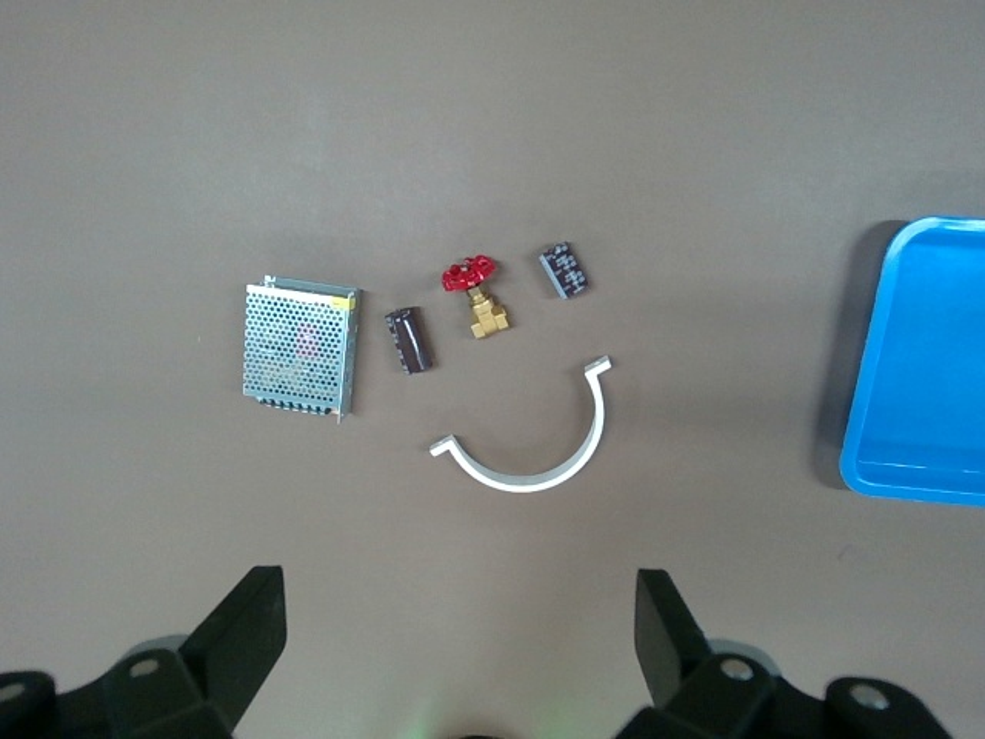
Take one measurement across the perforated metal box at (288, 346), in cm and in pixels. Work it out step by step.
True span ~ 10.4 cm
Edge pixels: (245, 342), (354, 352)
Span in pixels = sqrt((354 - 245)**2 + (352 - 342)**2) = 109 px
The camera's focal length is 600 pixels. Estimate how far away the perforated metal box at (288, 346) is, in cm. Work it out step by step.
Depth = focal length * true span / span in pixels = 600 * 10.4 / 109 = 57.2 cm
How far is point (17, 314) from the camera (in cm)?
61.8
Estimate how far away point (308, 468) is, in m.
0.638
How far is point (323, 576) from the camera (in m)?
0.666
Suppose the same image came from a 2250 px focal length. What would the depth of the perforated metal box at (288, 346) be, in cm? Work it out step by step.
Depth = focal length * true span / span in pixels = 2250 * 10.4 / 109 = 214.7 cm
